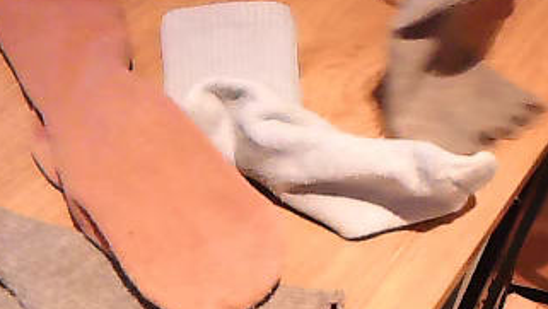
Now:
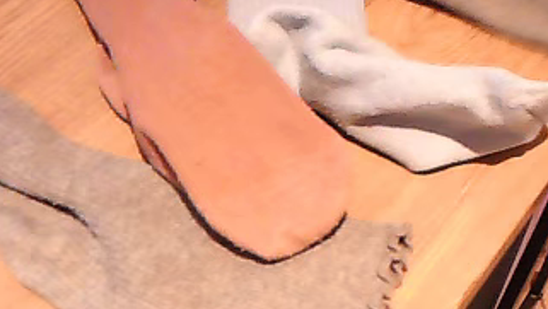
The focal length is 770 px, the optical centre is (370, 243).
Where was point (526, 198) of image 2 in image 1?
[454, 264]
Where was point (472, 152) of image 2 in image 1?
[402, 220]
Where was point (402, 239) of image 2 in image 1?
[334, 306]
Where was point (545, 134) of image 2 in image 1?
[472, 202]
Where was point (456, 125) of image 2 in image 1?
[387, 194]
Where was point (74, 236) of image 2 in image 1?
[1, 306]
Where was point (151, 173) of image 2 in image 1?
[82, 241]
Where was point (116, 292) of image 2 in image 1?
out of view
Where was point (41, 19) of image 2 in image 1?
out of view
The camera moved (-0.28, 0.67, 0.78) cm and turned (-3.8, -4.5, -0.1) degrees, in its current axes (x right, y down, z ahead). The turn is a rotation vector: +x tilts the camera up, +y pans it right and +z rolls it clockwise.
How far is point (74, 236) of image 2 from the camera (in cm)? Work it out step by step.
In image 1: (1, 306)
Lens distortion: small
Without the rotation = (1, 306) rotated by (3.8, 4.5, 0.1) degrees = (74, 253)
Parallax in y = 253 − 236 = 17 px
Pixels from centre = 253 − 243 = 10 px
Depth = (focal length × move down − pixels from centre × move ahead) / parallax = (770 × 0.67 − 10 × 0.78) / 17 = (515.9 − 7.8) / 17 = 508.1 / 17 = 29.9 cm
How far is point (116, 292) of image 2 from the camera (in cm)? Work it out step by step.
In image 1: out of view, so can't triangulate
Depth by eye ≈ 28.2 cm
